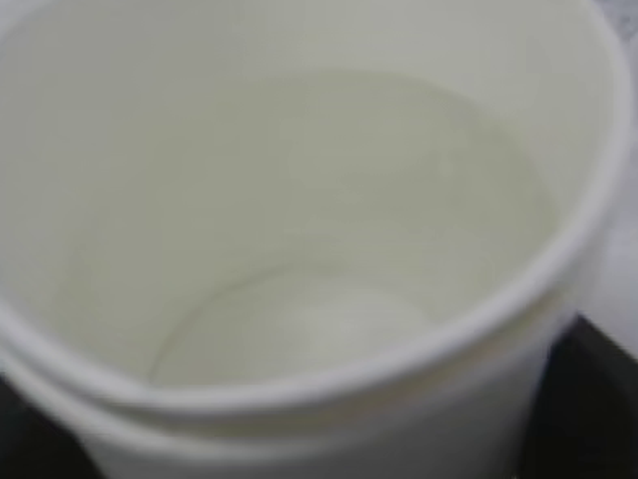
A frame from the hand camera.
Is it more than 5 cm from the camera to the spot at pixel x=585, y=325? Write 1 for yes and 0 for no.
1

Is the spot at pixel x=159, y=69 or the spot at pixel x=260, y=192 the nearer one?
Closer: the spot at pixel x=159, y=69

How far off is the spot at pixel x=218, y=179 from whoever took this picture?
Somewhere near 12.6 cm.

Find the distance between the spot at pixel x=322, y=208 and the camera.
13.4 cm, roughly.

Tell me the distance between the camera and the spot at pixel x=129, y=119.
I'd estimate 11.0 cm.

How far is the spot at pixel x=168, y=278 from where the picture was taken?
Roughly 13.0 cm from the viewpoint.

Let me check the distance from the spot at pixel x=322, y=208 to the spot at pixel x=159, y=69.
Approximately 3.8 cm.

